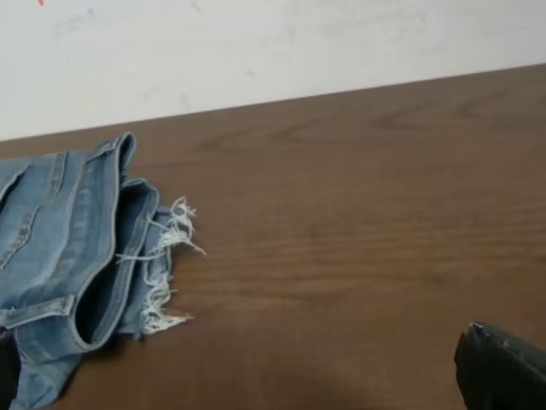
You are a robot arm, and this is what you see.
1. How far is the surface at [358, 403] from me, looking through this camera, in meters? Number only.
0.263
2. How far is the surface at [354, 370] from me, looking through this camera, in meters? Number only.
0.280
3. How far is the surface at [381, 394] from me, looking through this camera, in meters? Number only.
0.267
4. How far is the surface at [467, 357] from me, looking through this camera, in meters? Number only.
0.097
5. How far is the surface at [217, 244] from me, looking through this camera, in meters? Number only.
0.384
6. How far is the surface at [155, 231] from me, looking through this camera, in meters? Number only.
0.345
